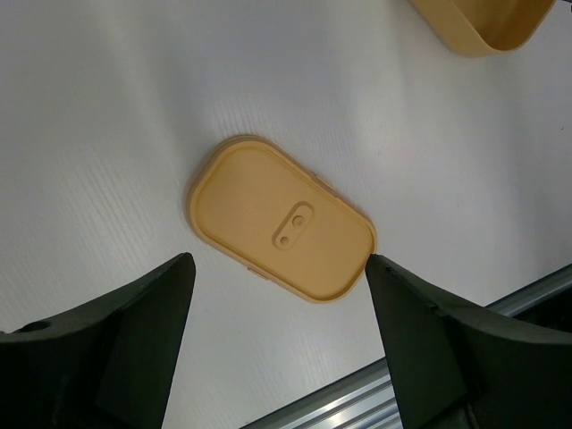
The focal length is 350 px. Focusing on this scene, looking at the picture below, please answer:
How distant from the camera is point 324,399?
0.387 m

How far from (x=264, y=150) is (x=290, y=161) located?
0.077 ft

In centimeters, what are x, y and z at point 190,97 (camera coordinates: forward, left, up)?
(26.4, 7.3, 9.1)

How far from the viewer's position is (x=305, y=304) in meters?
0.345

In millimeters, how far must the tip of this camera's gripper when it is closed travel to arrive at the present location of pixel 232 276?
174

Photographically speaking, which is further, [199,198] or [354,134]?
[354,134]

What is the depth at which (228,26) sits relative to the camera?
0.849 ft

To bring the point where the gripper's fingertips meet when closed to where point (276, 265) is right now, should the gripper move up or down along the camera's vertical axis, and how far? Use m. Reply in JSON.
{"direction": "down", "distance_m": 0.025}

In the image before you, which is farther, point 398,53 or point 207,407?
point 207,407

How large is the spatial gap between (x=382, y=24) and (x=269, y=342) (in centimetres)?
30.8

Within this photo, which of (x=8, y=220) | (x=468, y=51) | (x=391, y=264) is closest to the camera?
(x=391, y=264)

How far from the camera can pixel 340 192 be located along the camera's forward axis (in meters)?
0.324

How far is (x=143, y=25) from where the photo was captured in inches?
9.54

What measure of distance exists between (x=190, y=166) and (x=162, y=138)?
3.0cm

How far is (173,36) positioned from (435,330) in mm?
258

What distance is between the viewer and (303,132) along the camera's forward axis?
0.299 meters

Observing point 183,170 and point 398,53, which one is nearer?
point 183,170

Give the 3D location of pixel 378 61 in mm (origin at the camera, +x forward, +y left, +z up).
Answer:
(301, -79, 136)

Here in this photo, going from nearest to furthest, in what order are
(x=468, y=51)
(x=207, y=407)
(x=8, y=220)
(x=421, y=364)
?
(x=421, y=364), (x=8, y=220), (x=468, y=51), (x=207, y=407)

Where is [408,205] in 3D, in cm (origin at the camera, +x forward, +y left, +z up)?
(35.2, -12.3, 1.3)

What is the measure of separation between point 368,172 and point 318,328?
166mm

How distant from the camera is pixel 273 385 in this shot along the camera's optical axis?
36.0 cm

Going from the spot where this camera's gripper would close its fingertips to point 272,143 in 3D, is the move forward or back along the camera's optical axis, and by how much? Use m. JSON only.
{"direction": "forward", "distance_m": 0.142}

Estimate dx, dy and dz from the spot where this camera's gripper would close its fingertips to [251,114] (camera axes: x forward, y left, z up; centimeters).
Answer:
(13.2, 2.7, 10.2)

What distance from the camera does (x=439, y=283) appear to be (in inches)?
15.50

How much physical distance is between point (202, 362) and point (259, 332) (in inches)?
2.37

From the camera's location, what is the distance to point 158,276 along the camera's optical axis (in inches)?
4.37
